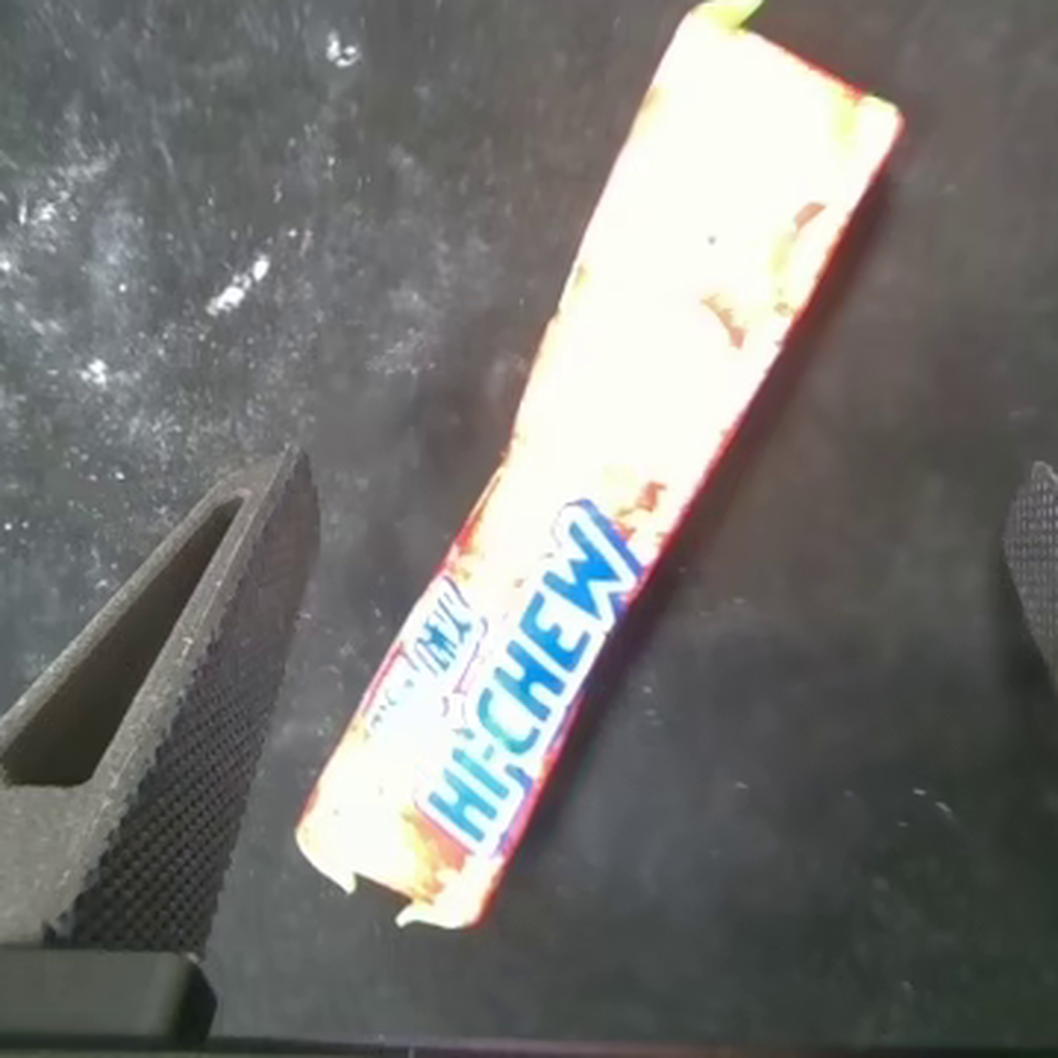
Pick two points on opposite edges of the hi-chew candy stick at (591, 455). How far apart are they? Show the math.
Real span ≈ 12.4 cm
Edges: (371, 876), (798, 61)
Apparent span = √((798 − 371)² + (876 − 61)²) = 920 px
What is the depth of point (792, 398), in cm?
13.8
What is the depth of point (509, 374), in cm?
13.9
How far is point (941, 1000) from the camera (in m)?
0.15
